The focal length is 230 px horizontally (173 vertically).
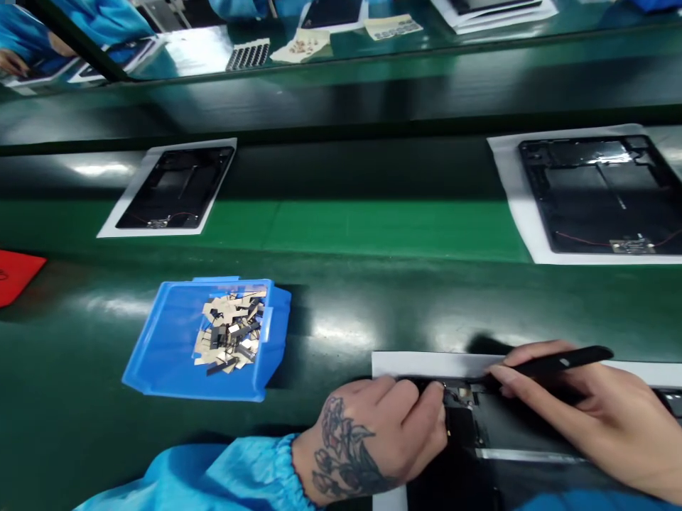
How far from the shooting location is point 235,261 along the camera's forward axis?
318mm

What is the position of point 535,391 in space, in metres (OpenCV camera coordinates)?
(0.134, 0.124, 0.150)

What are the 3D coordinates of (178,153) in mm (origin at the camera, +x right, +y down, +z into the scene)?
(-323, -270, 463)

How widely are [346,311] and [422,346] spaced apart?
92 mm

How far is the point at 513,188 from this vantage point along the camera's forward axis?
29.9 centimetres

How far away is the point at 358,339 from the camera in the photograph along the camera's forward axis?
0.239 m

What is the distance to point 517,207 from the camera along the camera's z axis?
28.6 centimetres

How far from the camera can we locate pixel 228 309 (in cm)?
27.3

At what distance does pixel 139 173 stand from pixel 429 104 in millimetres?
952

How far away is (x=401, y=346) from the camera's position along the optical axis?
231mm

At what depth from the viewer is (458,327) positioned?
0.228 m

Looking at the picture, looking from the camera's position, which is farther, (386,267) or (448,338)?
(386,267)

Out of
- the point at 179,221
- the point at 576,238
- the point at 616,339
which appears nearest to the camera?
the point at 616,339

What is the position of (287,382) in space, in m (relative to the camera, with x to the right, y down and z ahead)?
(-0.055, 0.174, 0.233)

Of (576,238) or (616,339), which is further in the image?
(576,238)

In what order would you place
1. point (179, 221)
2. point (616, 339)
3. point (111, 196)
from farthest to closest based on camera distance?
point (111, 196), point (179, 221), point (616, 339)

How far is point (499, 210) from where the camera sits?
1.057 feet

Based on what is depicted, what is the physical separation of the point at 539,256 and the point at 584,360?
159 millimetres

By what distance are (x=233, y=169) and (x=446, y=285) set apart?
1.529 ft

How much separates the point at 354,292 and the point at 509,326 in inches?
6.42

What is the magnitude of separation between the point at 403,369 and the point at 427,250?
17.7 cm

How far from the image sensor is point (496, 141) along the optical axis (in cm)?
33.8

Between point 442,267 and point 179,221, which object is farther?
point 179,221
